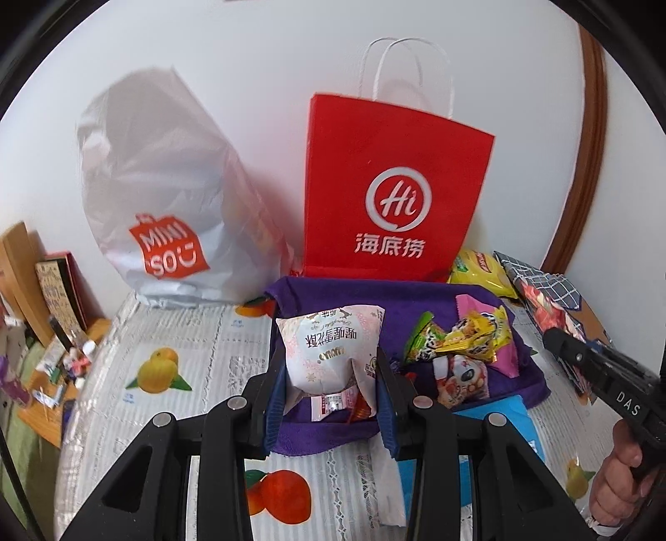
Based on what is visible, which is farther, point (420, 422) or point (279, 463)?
point (279, 463)

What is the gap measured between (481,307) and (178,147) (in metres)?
0.383

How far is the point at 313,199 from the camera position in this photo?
0.288 m

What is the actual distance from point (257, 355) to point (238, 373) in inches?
1.26

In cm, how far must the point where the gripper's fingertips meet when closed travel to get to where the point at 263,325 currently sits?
20.4

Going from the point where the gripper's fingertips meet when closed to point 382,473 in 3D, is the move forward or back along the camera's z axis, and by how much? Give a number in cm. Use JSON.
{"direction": "forward", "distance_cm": 3.1}

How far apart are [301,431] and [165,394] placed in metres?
0.158

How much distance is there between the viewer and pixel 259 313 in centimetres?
33.2

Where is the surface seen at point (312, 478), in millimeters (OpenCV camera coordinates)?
(-14, 165, 178)

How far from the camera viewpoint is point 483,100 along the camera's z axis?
1.001 ft

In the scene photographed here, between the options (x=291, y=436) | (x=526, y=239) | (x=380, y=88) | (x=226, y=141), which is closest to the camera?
(x=291, y=436)

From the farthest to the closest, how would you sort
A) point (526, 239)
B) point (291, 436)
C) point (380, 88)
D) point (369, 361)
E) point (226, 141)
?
point (526, 239)
point (380, 88)
point (226, 141)
point (291, 436)
point (369, 361)

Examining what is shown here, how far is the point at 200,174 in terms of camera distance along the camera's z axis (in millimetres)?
209

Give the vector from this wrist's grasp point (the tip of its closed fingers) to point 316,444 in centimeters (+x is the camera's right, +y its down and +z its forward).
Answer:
(-1.0, 9.4, 5.5)

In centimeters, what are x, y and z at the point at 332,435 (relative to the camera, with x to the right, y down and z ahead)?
(0.3, 12.0, 18.6)

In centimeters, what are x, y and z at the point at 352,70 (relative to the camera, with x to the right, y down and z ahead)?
(3.5, -33.0, 28.1)

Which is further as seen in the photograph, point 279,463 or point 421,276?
point 421,276

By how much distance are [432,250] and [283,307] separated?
0.216 m

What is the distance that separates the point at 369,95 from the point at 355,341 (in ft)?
1.252

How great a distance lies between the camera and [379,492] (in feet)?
0.519

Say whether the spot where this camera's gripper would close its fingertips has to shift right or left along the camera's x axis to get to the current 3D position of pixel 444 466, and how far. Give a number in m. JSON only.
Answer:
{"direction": "right", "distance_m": 0.030}

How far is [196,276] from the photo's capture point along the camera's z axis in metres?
0.281

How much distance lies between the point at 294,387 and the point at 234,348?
0.676ft

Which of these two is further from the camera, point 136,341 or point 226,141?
point 136,341

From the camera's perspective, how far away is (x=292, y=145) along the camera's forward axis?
1.137 ft

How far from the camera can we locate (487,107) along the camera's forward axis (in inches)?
12.39

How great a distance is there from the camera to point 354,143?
0.810 feet
